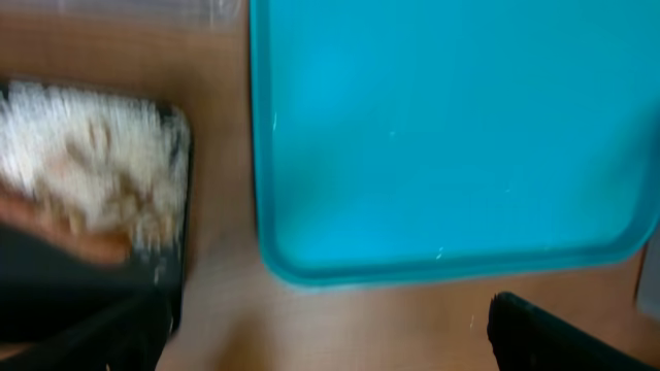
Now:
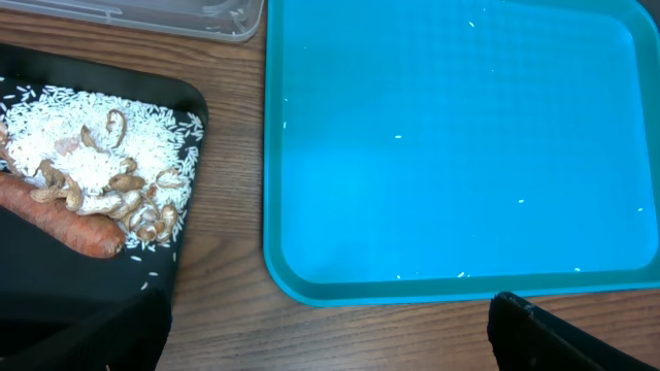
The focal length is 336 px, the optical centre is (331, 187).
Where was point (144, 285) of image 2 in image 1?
[156, 278]
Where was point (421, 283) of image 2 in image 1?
[402, 265]
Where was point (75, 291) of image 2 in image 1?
[98, 284]
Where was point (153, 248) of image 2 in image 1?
[158, 249]
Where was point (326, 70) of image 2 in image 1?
[317, 57]
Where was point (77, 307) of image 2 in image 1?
[104, 296]
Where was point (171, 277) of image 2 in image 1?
[179, 270]
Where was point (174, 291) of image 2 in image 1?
[184, 277]
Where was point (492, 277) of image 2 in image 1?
[468, 256]
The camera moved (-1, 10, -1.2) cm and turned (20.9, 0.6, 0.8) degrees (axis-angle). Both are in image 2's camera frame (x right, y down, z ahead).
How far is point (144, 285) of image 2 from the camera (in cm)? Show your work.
Same point in image 1: (156, 278)
Lens distortion: small
Corrected for the turn = (156, 278) rotated by (-20.9, -0.6, -0.8) degrees = (119, 436)
Disparity in y = 436 - 285 = 151 px
Pixels from centre = 436 - 187 = 249 px
Depth = (focal length * move down - pixels from centre * move ahead) / disparity = (336 * 10 - 249 * (-1.2)) / 151 = (3360 - (-298.8)) / 151 = 3658.8 / 151 = 24.2 cm
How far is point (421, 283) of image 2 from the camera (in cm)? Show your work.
Same point in image 1: (402, 265)
Lens distortion: small
Corrected for the turn = (402, 265) rotated by (-20.9, -0.6, -0.8) degrees = (413, 412)
Disparity in y = 412 - 283 = 129 px
Pixels from centre = 412 - 187 = 225 px
Depth = (focal length * move down - pixels from centre * move ahead) / disparity = (336 * 10 - 225 * (-1.2)) / 129 = (3360 - (-270)) / 129 = 3630 / 129 = 28.1 cm
